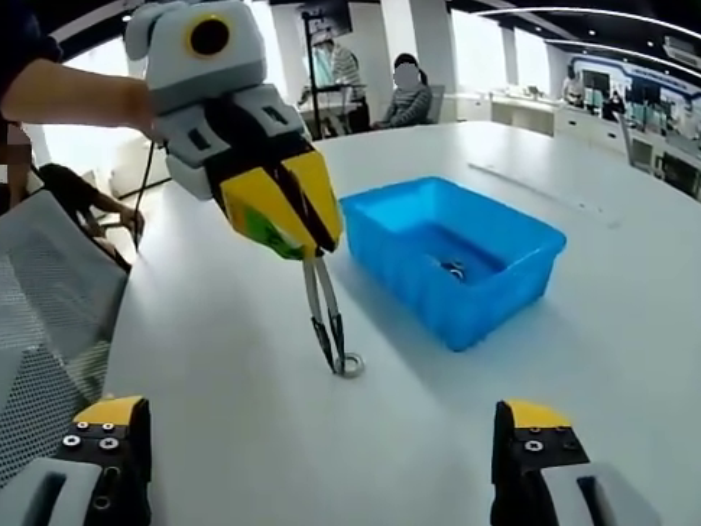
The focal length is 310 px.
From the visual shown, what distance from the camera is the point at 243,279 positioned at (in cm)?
27.5

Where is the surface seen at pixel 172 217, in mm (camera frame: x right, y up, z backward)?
(-299, 79, -451)

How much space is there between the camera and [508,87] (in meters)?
4.21

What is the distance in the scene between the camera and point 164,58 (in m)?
0.12

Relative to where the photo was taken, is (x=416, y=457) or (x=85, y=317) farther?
(x=85, y=317)

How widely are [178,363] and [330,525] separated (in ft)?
0.51

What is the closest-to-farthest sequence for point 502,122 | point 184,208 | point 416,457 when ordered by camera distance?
point 416,457
point 184,208
point 502,122

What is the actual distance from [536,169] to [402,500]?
594mm

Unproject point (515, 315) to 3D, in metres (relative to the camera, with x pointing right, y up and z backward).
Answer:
(0.124, -0.038, -0.202)

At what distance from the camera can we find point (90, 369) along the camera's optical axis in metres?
0.19

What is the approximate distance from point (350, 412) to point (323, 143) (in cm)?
77.3

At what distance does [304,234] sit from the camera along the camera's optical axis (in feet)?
0.38

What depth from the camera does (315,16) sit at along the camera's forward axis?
154.3 cm

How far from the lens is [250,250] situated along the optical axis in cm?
32.2

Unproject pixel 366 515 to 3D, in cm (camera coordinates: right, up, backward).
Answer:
(1.0, -11.4, -10.4)

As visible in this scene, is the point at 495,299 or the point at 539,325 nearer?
the point at 495,299

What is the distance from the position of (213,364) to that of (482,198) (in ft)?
0.87

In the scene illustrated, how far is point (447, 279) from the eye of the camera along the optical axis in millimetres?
168

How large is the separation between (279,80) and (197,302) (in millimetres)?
4242

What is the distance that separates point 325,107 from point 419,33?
250.1cm

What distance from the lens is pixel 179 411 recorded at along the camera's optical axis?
0.15 meters

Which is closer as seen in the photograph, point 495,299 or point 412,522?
point 412,522

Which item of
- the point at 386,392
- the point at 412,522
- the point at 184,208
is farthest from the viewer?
the point at 184,208
